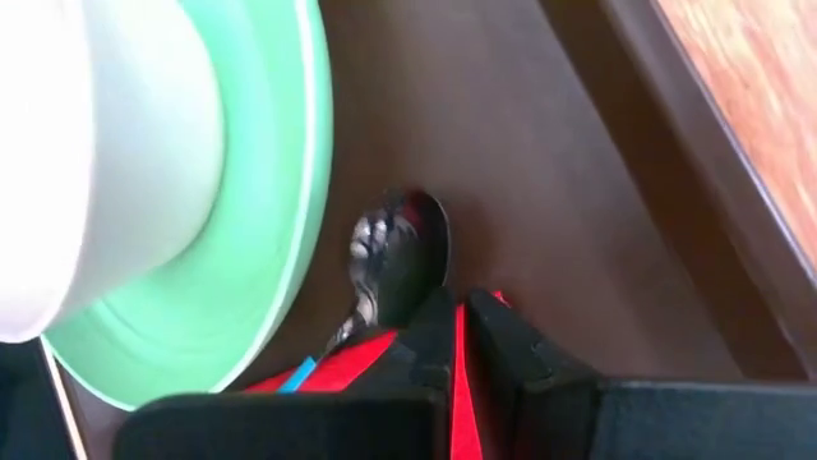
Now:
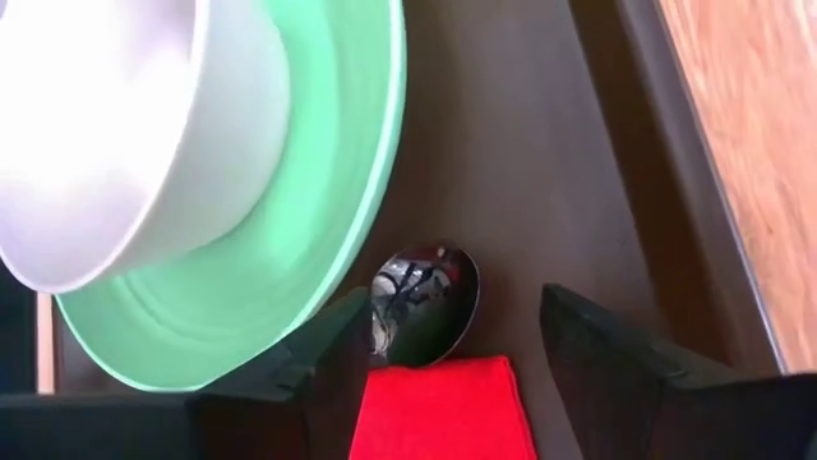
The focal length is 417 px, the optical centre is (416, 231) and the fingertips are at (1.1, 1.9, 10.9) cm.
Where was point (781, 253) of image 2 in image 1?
[763, 106]
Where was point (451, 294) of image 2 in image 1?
[418, 238]
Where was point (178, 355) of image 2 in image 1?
[179, 373]
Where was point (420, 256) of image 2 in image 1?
[381, 209]
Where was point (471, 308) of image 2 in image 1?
[446, 247]
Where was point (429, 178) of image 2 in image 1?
[379, 126]
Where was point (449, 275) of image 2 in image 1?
[413, 221]
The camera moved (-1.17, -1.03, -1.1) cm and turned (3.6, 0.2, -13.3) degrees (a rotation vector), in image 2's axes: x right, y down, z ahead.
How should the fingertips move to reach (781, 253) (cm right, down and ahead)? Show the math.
Same point in image 1: (763, 106)
Lens distortion: small
Without the rotation = (763, 106) rotated by (-3.6, -0.2, 13.3) degrees = (773, 215)
Shift in y = 215 - 253 = -38 px
Pixels from centre = 215 - 231 = -16 px
Depth = (focal length × move down - pixels from centre × move ahead) / shift = (417 × (-1.03) - (-16) × (-1.1)) / (-38) = (-429.51 - 17.6) / (-38) = -447.11 / (-38) = 11.8 cm
Right of the camera ≈ 10.5 cm
Down from the camera ≈ 0.6 cm
Offset = (right, down, depth) - fingertips = (10.5, 0.6, 11.8) - (1.1, 1.9, 10.9) = (9.4, -1.3, 0.9) cm
Would the fingertips close on that exact spot? no
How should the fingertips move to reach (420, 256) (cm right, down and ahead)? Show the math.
Same point in image 1: (381, 209)
Lens distortion: small
Without the rotation = (381, 209) rotated by (-3.6, -0.2, 13.3) degrees = (383, 227)
Shift in x = 383 - 420 = -37 px
Pixels from centre = 383 - 416 = -33 px
Depth = (focal length × move right - pixels from centre × move ahead) / shift = (417 × (-1.17) - (-33) × (-1.1)) / (-37) = (-487.89 - 36.3) / (-37) = -524.19 / (-37) = 14.2 cm
Right of the camera = (x - centre x) × depth / focal length = (420 - 416) × 14.2 / 417 = 0.1 cm
Down from the camera = (y - centre y) × depth / focal length = (256 - 231) × 14.2 / 417 = 0.9 cm
Offset = (right, down, depth) - fingertips = (0.1, 0.9, 14.2) - (1.1, 1.9, 10.9) = (-1.0, -1.0, 3.3) cm
Would the fingertips close on that exact spot? no
